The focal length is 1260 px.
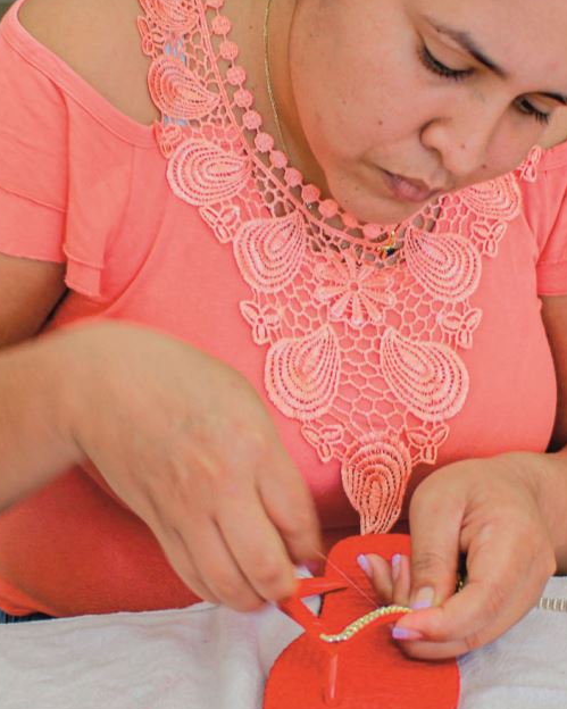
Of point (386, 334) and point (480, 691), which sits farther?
point (386, 334)

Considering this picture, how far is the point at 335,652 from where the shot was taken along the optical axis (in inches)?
35.6

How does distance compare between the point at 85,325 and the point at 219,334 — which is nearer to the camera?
the point at 85,325

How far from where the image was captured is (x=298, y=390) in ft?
3.50

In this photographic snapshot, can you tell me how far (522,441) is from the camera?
3.75ft

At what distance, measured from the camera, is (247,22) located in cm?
112

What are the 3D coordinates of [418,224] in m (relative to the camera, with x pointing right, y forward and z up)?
(0.12, 1.14, 0.12)

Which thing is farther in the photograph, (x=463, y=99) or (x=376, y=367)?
(x=376, y=367)

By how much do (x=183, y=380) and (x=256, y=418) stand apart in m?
0.05

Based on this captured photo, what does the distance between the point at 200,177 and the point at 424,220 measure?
21 centimetres

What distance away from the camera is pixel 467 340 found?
112cm

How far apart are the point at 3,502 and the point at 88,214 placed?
258mm

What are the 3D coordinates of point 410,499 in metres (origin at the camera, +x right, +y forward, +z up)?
(0.11, 1.08, -0.12)

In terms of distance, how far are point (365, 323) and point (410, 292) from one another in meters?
0.05

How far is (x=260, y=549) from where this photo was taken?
763 millimetres

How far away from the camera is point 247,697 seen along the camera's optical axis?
904 millimetres

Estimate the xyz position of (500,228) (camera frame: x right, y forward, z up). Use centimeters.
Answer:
(20, 115, 12)

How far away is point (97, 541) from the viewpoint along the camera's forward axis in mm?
1134

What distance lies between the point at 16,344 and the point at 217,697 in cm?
34

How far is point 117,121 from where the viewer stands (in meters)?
1.04
